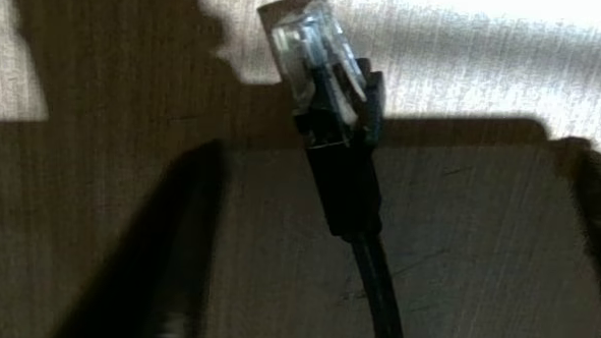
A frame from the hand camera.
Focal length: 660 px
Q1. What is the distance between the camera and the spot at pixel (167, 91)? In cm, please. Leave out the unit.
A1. 13.3

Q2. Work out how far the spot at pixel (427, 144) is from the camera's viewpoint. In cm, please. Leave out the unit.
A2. 13.3

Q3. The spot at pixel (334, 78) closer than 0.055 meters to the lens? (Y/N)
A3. N

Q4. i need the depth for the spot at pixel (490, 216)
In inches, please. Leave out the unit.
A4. 5.5

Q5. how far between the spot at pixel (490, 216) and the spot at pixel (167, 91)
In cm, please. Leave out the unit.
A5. 7.2

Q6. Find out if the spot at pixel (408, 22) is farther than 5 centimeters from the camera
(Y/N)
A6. Y

